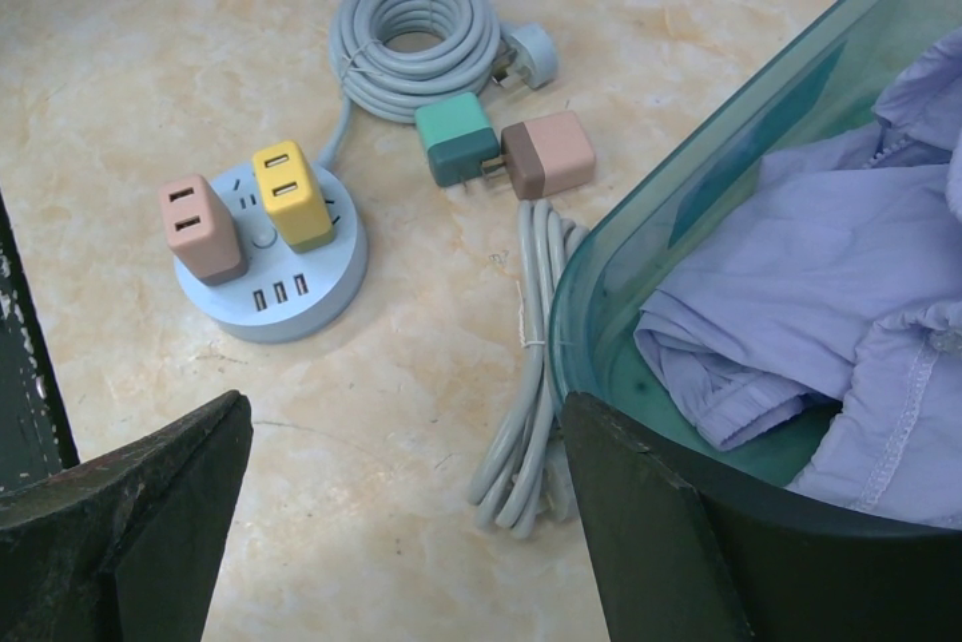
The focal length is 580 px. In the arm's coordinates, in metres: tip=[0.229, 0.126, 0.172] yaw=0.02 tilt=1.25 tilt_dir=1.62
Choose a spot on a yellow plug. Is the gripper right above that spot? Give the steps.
Yellow plug: pixel (289, 190)
Spot straight below the gripper: (440, 479)
Error right in the picture ≈ -0.069 m
Error up in the picture ≈ 0.129 m
Picture right, in the arm's axes = (cos(yaw), sin(yaw)) = (cos(0.02), sin(0.02)) = (1.000, 0.020)
Picture up, in the arm's axes = (-sin(yaw), cos(yaw)) = (-0.020, 1.000)
Move = error right * picture right + error up * picture up = -0.069 * (1.000, 0.020) + 0.129 * (-0.020, 1.000) = (-0.072, 0.128) m
Goal = tip + move = (0.229, 0.126) + (-0.072, 0.128) = (0.157, 0.254) m
Distance to move = sqrt((-0.072)^2 + 0.128^2) = 0.147 m
Lined up (within 0.02 m)? 0.147 >= 0.02, so no
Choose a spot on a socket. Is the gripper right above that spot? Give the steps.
Socket: pixel (273, 306)
Spot straight below the gripper: (440, 479)
Error right in the picture ≈ -0.088 m
Error up in the picture ≈ 0.088 m
Picture right, in the arm's axes = (cos(yaw), sin(yaw)) = (cos(0.02), sin(0.02)) = (1.000, 0.020)
Picture up, in the arm's axes = (-sin(yaw), cos(yaw)) = (-0.020, 1.000)
Move = error right * picture right + error up * picture up = -0.088 * (1.000, 0.020) + 0.088 * (-0.020, 1.000) = (-0.090, 0.086) m
Goal = tip + move = (0.229, 0.126) + (-0.090, 0.086) = (0.139, 0.212) m
Distance to move = sqrt((-0.090)^2 + 0.086^2) = 0.124 m
Lined up (within 0.02 m)? 0.124 >= 0.02, so no
